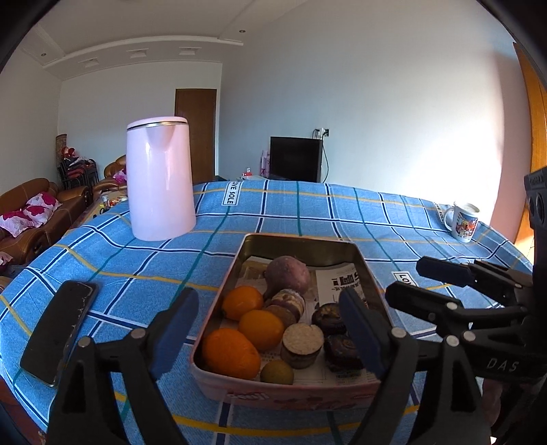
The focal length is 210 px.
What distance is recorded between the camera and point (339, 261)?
27.6 cm

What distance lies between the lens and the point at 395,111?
1055 millimetres

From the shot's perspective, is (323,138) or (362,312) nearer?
(362,312)

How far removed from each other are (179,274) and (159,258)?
0.194ft

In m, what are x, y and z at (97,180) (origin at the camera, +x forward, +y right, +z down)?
(2.813, -3.144, -0.997)

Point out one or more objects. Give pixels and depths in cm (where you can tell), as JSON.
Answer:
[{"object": "purple round fruit", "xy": [287, 277], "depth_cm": 20.3}, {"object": "pink kettle", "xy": [158, 178], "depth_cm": 30.5}, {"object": "black phone", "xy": [59, 328]}, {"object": "pink metal tin", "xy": [273, 246], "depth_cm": 27.9}, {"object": "small green fruit", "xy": [277, 373], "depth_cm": 12.6}, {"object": "printed mug", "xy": [463, 219]}]

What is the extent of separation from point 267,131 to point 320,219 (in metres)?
2.388

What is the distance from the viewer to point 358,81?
1.210m

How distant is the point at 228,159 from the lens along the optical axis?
373.2 cm

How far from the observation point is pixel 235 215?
444 mm

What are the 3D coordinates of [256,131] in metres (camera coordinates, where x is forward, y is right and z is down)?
(2.682, -0.150, -1.437)

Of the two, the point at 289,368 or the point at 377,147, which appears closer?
the point at 289,368

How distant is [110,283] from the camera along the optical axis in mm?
218

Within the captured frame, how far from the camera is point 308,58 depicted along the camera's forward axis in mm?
1527

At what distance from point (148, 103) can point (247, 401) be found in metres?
4.455

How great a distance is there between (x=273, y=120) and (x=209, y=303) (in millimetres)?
2549

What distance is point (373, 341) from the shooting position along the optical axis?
68mm

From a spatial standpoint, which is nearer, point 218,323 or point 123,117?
point 218,323
